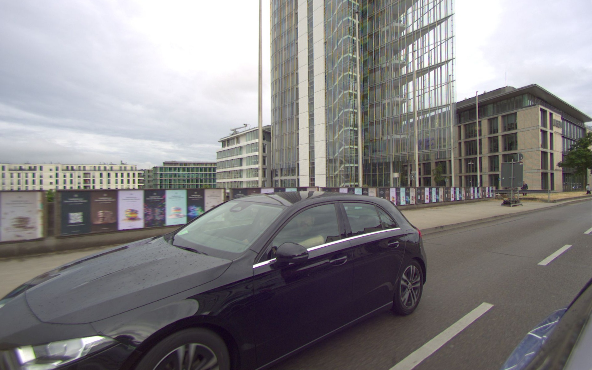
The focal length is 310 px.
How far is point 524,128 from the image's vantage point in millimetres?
55273

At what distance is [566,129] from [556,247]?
252 feet

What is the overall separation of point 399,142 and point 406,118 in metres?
4.95

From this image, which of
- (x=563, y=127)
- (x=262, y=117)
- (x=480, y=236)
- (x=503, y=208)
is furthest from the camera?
(x=563, y=127)

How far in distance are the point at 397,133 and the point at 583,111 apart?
53.3m

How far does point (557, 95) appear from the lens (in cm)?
6164

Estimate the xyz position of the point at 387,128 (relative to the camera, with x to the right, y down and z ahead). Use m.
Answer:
(19.53, -10.52, 62.62)

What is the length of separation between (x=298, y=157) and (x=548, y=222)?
6482cm

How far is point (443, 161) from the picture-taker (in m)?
75.8

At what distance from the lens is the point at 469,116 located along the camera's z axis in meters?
69.4

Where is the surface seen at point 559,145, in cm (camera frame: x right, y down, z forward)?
(5127, -665, 5866)

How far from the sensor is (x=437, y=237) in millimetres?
8611

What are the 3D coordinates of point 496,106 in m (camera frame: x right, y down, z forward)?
(42.15, -14.85, 63.20)

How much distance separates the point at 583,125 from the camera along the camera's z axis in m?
72.6

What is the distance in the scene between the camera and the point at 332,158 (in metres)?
68.9

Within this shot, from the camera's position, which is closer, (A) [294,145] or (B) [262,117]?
(B) [262,117]

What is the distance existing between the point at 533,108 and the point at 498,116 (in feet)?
23.8

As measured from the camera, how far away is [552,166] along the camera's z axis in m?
55.9

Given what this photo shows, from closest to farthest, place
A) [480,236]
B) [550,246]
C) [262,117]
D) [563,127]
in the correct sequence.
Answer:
[550,246] < [480,236] < [262,117] < [563,127]

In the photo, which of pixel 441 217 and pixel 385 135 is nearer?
pixel 441 217

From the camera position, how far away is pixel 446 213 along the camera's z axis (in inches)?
538

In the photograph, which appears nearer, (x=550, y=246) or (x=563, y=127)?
(x=550, y=246)

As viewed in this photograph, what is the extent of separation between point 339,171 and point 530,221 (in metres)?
53.1
